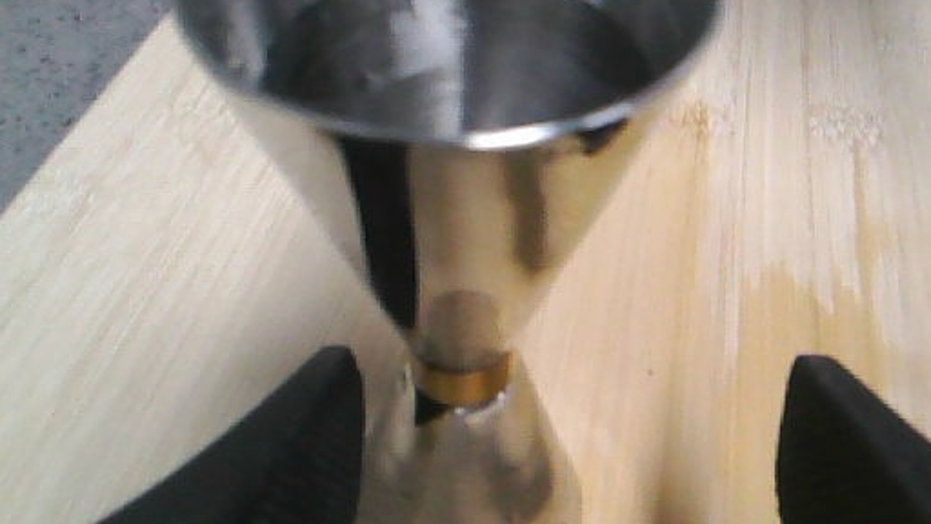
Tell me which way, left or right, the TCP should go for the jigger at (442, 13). Left
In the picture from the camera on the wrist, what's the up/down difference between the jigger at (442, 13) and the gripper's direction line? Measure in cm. Up 5.3cm
